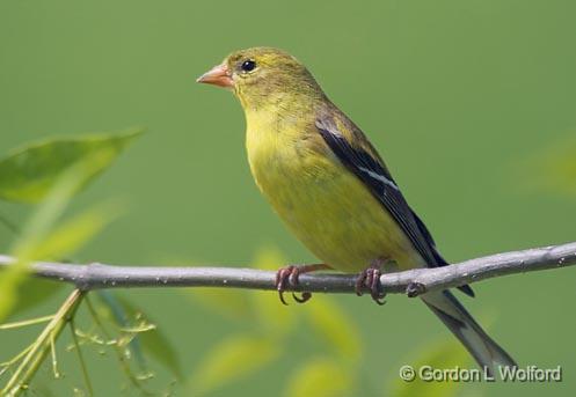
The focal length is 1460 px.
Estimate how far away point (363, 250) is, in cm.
40.3
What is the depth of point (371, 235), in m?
0.401
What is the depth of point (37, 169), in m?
0.254
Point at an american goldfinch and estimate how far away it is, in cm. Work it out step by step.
Position in the image: (334, 186)
Endpoints: (227, 57), (489, 372)
Apparent span = sqrt((489 - 227)^2 + (372 - 57)^2) = 410 px
Physical span ≈ 11.5 cm
Distance = focal length * physical span / apparent span = 1460 * 11.5 / 410 = 41.0 cm
